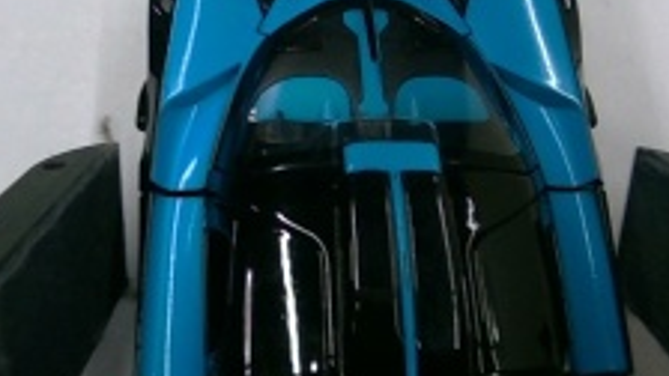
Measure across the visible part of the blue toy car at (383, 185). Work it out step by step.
Physical size ≈ 5.4 cm
Endpoints: (141, 185), (598, 185)
Apparent size = 598 − 141 = 457 px
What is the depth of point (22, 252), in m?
0.061
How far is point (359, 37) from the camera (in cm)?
8.2
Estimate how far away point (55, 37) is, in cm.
12.2
